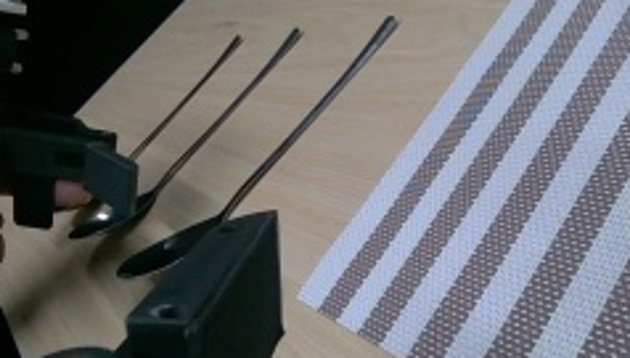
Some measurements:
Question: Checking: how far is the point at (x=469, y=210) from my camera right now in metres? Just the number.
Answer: 0.181

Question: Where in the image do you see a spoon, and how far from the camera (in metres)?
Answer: (x=295, y=133), 0.294 metres

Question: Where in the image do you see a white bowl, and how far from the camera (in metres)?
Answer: not found

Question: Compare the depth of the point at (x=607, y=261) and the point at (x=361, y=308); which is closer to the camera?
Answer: point at (x=607, y=261)

